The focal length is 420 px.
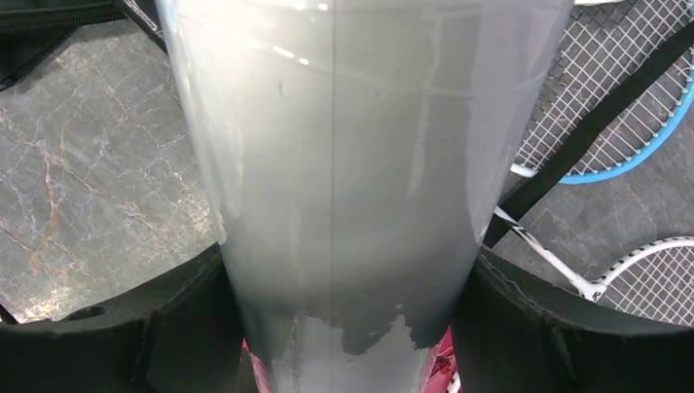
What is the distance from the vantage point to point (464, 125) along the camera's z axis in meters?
0.06

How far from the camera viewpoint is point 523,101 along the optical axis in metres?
0.07

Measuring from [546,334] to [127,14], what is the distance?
0.26 m

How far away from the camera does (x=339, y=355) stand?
0.10 metres

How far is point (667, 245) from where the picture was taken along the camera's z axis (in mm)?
340

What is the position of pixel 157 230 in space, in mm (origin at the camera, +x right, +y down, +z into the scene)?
(-135, 24, 303)

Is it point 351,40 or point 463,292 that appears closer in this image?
point 351,40

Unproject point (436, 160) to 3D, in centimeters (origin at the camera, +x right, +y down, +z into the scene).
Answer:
(1.4, -0.6, 6.6)

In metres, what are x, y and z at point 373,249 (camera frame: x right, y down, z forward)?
(0.005, 0.010, 0.076)

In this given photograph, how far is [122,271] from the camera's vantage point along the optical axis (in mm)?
309

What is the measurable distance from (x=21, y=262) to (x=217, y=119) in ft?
1.04

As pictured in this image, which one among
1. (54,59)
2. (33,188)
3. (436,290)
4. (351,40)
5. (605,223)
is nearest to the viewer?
(351,40)

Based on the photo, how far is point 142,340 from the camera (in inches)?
2.67

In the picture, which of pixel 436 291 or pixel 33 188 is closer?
pixel 436 291

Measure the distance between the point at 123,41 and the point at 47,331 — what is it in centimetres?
27.1

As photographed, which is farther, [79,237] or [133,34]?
[79,237]

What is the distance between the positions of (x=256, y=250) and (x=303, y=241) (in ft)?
0.04

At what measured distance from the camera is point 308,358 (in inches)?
4.12

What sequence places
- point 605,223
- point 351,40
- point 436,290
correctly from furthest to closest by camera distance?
point 605,223 → point 436,290 → point 351,40

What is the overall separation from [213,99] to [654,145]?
0.36 meters

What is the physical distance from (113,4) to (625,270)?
16.41 inches

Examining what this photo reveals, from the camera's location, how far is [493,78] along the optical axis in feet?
0.20

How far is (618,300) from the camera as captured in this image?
35.2 cm
